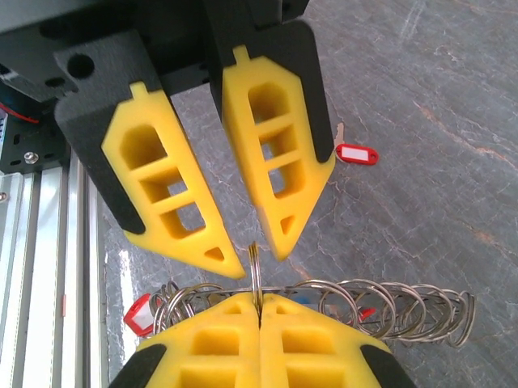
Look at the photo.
Query: Does the loose red key at <356, 153> appear on the left or right relative to the tool tip? Answer in JSON.
Result: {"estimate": "right"}
Query: Find the distance between the loose red key at <356, 153> and the camera. Answer in mm. Answer in JSON.
Result: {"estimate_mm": 352}
Query: How far left/right must the TCP travel to sit in line with the rail at <40, 267>? Answer in mm. Answer in JSON. Positive means right.
Result: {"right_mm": -208}
Query: Along the gripper's pointing direction, how far is the fingertip plane from the rail at <40, 267>? Answer in mm. Answer in JSON.
Result: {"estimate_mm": 164}
